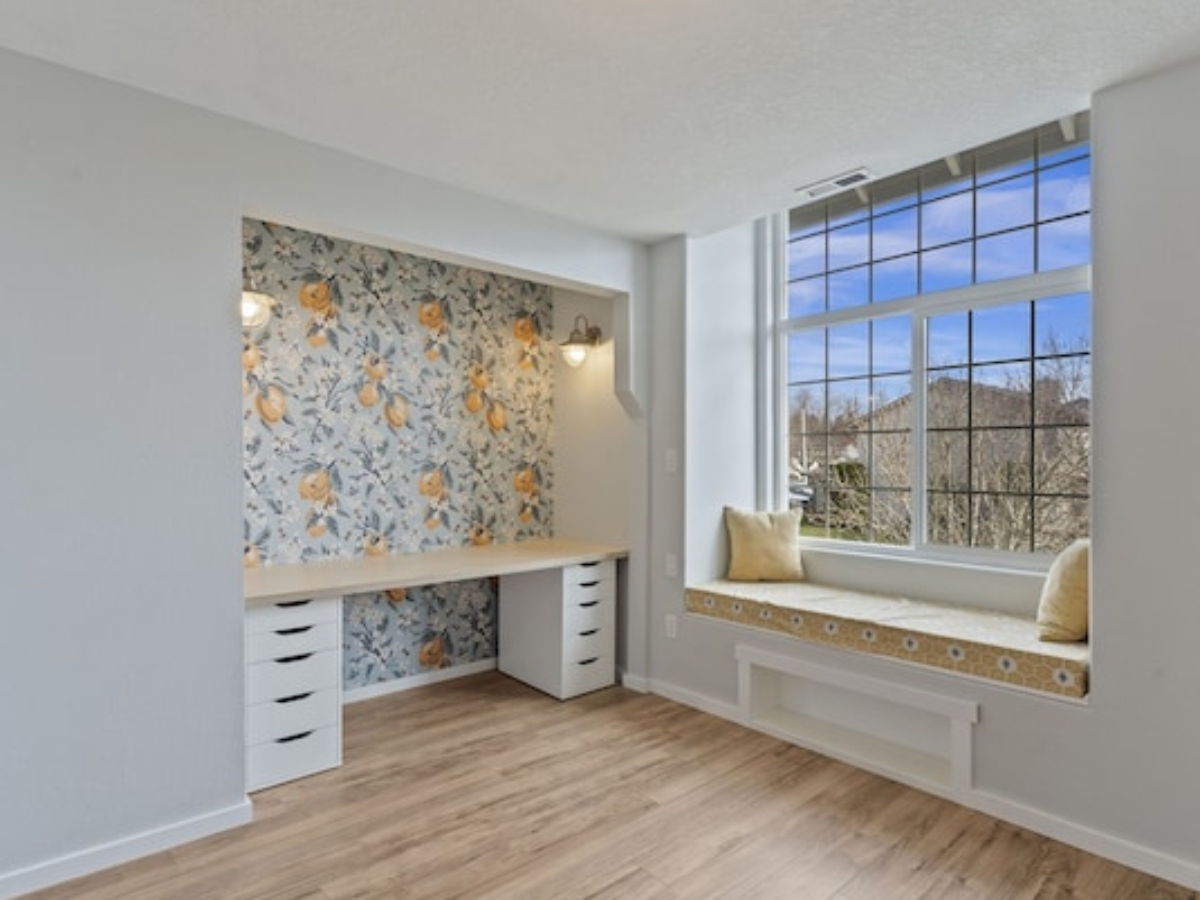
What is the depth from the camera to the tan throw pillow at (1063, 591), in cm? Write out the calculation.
Edges: (1076, 539), (1076, 643)
Actual span across the line of sight ≈ 38.2 cm
Apparent span = 643 - 539 = 104 px
Focal length ≈ 680 px
Distance from the camera = focal length × actual span / apparent span = 680 × 38.2 / 104 = 249.8 cm
